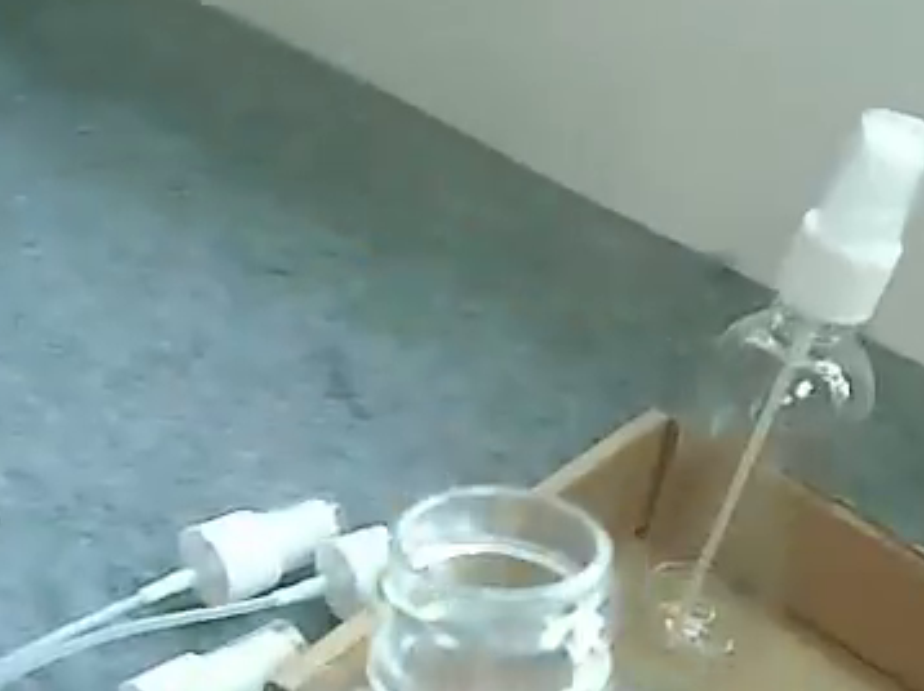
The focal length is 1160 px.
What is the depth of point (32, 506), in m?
0.32
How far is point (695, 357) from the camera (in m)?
0.43
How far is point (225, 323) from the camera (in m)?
0.40
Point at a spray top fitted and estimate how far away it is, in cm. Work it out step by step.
Location: (842, 256)
Edges: (814, 318), (908, 117)
Size in pixels = √((908 - 814)² + (318 - 117)²) = 222 px
Actual size ≈ 4.3 cm
Depth = focal length × actual size / size in pixels = 1160 × 4.3 / 222 = 22.5 cm
